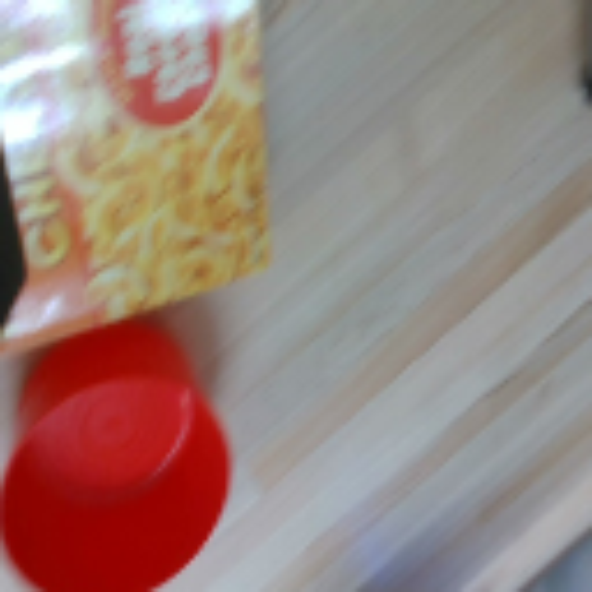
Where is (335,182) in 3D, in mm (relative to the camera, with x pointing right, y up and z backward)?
(21, 46, -311)

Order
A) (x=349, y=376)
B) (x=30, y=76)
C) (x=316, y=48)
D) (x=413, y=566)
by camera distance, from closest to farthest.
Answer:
(x=30, y=76) < (x=316, y=48) < (x=349, y=376) < (x=413, y=566)

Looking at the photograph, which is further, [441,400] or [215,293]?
[441,400]

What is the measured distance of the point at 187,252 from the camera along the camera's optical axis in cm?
25.5

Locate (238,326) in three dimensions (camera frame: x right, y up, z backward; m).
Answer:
(-0.034, -0.014, -0.331)

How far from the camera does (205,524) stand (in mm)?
326

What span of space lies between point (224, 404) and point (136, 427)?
0.05 metres

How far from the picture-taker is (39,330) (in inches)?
9.56

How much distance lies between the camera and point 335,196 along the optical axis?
1.034ft

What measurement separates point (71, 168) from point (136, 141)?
1.00 inches

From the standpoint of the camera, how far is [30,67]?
19.9 cm

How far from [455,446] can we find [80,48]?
37.6 centimetres

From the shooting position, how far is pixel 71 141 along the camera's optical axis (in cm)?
21.6

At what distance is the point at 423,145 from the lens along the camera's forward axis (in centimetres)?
32.2

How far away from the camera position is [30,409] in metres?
0.27

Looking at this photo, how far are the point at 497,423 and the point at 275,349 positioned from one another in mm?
231

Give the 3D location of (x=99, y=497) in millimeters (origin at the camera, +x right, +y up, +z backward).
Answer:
(-115, -89, -336)

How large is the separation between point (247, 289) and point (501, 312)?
0.20m

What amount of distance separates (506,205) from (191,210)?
215 mm

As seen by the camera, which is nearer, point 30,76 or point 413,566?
point 30,76

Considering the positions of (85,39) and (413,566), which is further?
(413,566)

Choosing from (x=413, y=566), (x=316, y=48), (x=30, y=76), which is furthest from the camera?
(x=413, y=566)

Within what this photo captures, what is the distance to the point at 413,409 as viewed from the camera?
430 millimetres
